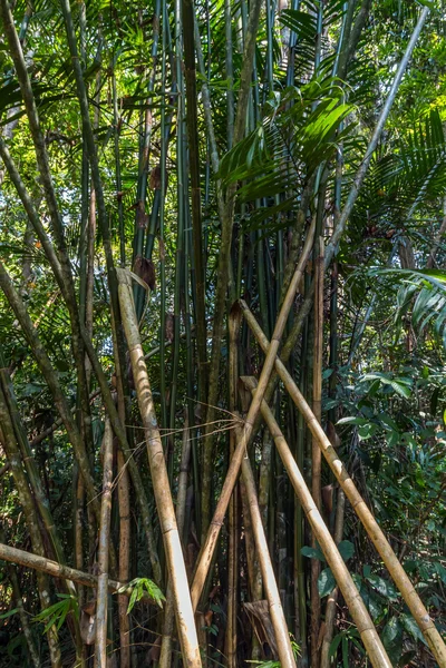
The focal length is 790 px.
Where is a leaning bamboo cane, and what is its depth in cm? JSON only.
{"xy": [161, 477], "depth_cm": 398.3}
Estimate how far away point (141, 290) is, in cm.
514.7
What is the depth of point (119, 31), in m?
5.722
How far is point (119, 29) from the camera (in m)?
5.655
